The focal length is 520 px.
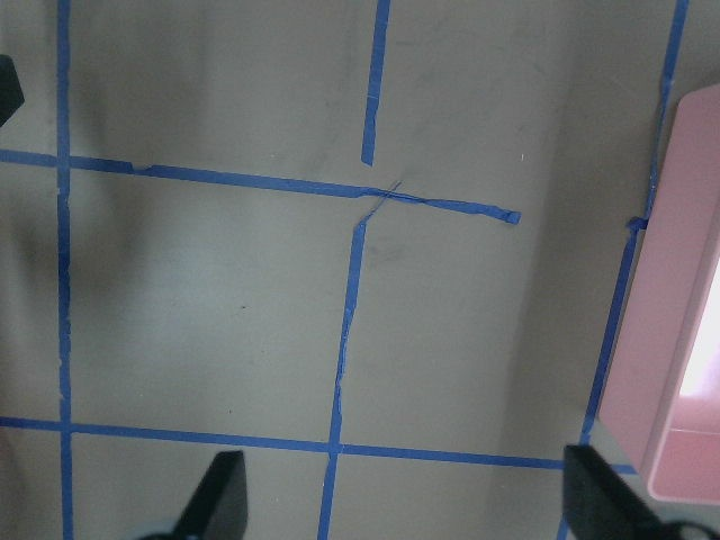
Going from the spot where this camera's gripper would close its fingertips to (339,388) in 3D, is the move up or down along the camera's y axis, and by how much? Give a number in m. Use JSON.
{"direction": "down", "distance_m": 0.051}

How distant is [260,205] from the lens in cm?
44.0

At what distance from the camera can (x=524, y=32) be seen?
0.419 m

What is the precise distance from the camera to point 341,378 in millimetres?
477

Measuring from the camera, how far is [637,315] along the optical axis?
45.2cm

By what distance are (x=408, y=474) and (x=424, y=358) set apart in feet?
0.388

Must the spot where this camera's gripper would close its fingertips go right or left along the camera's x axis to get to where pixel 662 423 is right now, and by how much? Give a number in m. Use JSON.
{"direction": "right", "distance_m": 0.213}

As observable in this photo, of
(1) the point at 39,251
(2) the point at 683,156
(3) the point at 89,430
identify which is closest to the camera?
(2) the point at 683,156

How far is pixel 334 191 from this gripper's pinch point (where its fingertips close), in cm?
30.8

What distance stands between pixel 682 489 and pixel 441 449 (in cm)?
19.8

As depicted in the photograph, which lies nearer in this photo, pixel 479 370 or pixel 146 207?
pixel 146 207

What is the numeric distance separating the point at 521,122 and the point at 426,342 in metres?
0.206

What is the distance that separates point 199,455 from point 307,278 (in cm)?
19.8

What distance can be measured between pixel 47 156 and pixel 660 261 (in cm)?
50.8

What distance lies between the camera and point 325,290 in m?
0.458

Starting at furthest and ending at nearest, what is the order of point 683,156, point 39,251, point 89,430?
point 89,430 > point 39,251 > point 683,156

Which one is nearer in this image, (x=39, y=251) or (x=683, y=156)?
(x=683, y=156)

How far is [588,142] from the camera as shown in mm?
440

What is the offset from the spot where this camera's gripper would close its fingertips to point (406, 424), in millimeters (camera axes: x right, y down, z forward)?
(30, 87, 329)

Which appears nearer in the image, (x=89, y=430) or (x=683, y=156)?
(x=683, y=156)

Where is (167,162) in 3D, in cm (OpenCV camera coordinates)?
(-16.0, -8.8, 43.0)

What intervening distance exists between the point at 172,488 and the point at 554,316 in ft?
1.278

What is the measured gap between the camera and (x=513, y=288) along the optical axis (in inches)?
18.31

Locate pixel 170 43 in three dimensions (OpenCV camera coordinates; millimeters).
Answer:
(-151, -178, 410)

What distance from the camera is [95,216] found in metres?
0.438

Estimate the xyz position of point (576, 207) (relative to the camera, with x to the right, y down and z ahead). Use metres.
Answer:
(0.185, -0.054, 0.451)

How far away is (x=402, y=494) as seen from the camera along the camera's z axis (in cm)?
50.5
